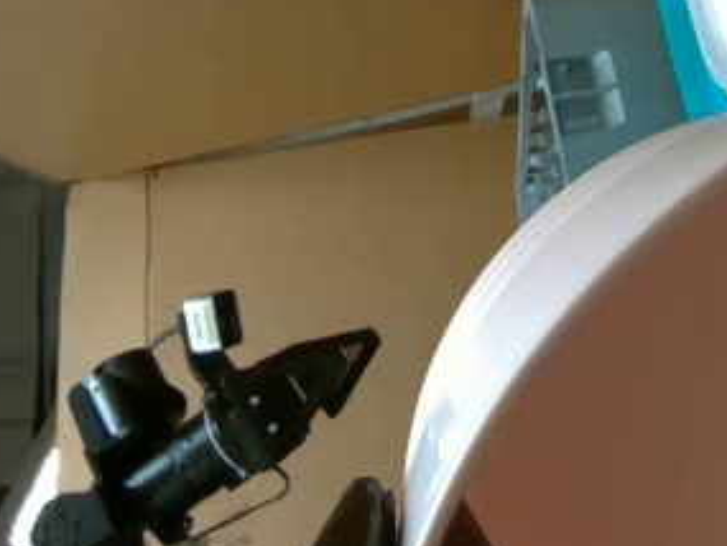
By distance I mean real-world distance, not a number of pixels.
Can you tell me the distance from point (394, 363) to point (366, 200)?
24.7 centimetres

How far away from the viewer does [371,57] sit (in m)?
0.926

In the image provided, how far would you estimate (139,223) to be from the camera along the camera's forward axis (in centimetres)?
125.3

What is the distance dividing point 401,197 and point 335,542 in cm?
117.3

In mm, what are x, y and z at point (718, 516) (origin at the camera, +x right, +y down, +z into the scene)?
(60, 41, 138)

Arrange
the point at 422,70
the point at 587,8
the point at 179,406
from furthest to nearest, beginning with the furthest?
the point at 422,70 > the point at 179,406 > the point at 587,8

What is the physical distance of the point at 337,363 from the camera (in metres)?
0.599

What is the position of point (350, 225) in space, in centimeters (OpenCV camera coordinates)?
(-1.7, -7.2, 123.9)

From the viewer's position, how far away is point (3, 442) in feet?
9.712

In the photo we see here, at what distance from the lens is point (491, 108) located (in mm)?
1252

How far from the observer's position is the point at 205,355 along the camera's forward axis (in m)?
0.598

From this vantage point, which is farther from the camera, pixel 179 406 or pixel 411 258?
pixel 411 258

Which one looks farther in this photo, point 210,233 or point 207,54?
point 210,233

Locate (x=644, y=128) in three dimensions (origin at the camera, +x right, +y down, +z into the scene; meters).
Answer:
(0.193, -0.099, 0.554)

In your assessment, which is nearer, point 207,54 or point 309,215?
point 207,54

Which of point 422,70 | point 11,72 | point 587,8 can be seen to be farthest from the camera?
point 422,70

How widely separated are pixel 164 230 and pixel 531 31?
77.4 centimetres

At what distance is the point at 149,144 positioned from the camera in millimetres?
1065

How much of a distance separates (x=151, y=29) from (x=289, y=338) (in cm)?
53.5

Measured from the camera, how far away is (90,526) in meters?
0.601

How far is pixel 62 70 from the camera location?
0.852 metres

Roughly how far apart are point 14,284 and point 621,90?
286.8 cm

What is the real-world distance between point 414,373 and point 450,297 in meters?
0.121
